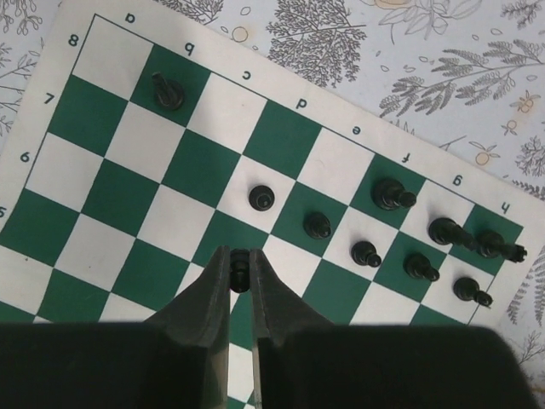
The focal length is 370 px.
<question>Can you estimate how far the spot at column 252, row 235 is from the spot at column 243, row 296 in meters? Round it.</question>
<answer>0.09</answer>
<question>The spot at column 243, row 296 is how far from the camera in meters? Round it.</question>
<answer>0.14</answer>
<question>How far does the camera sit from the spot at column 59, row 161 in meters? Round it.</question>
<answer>0.21</answer>
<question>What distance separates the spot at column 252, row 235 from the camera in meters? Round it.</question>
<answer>0.23</answer>
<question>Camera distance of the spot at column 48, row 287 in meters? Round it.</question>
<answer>0.22</answer>
